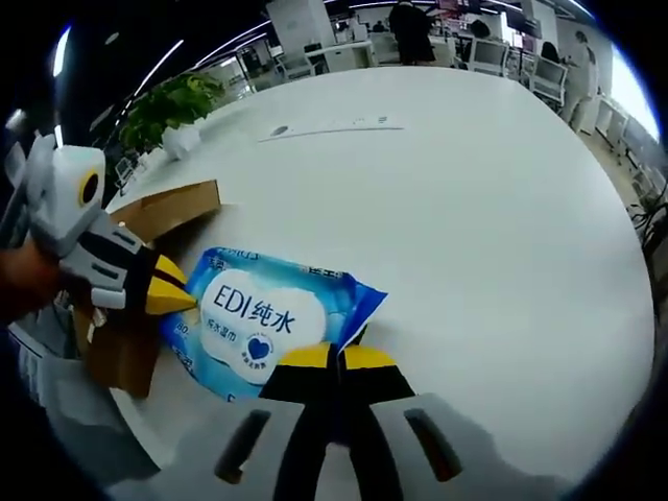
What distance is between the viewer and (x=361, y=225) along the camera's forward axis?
0.207 m

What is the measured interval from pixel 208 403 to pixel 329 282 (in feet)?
0.539

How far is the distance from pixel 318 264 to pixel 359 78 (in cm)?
67.6

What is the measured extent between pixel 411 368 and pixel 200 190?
29.6 cm

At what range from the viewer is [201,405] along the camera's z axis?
0.447ft

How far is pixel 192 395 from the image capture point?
0.143m

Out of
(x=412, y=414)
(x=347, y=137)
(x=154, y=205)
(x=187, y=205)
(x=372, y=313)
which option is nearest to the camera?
(x=412, y=414)

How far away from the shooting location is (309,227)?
224 millimetres

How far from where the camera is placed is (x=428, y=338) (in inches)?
5.32

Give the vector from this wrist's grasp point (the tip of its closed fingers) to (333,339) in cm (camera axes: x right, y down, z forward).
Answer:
(-1.2, 0.1, -0.3)

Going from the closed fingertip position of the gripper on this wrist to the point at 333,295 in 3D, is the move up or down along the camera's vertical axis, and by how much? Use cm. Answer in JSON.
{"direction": "up", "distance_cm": 2.4}

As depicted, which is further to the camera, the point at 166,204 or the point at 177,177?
the point at 177,177

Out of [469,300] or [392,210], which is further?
[392,210]

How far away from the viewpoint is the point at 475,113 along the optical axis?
29.4cm

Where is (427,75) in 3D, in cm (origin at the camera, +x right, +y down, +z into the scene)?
(28.8, -53.2, 48.4)

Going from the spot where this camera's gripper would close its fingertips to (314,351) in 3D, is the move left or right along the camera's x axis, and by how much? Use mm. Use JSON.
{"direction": "left", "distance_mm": 21}

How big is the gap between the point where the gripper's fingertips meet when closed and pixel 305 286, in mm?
45

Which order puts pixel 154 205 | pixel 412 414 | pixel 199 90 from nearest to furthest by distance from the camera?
pixel 412 414
pixel 154 205
pixel 199 90

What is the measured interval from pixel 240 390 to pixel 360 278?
126 mm

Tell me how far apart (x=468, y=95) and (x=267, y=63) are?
5.727 meters

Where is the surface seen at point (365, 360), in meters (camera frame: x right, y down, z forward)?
(0.014, 0.050, 0.086)

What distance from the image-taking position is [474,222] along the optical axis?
17.5 centimetres

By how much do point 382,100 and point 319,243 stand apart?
379 mm

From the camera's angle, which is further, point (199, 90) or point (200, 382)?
point (199, 90)

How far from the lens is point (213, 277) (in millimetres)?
172

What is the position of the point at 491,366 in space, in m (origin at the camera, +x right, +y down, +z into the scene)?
(0.110, 0.084, 0.108)

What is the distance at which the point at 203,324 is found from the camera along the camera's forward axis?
0.145 meters
